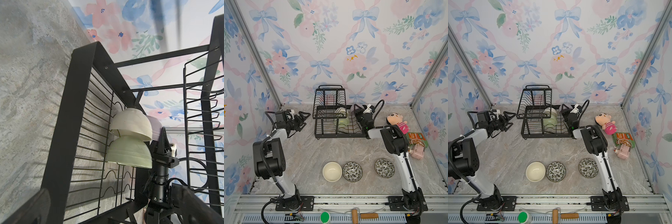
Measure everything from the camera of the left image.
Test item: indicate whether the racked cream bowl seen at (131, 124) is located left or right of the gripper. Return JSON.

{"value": "right"}

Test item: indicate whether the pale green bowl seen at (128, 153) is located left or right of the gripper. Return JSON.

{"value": "right"}

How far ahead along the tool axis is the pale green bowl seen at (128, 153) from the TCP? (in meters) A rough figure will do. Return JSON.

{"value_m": 0.16}

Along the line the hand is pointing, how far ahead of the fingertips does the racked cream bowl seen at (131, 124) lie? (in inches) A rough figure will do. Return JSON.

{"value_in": 8}

